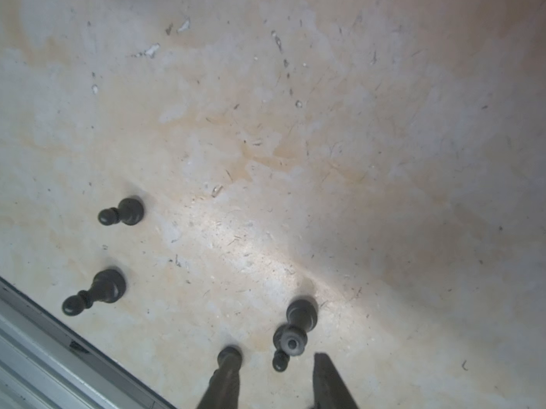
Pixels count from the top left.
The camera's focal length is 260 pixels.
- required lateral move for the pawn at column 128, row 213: Left.
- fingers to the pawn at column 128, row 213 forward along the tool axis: 71mm.
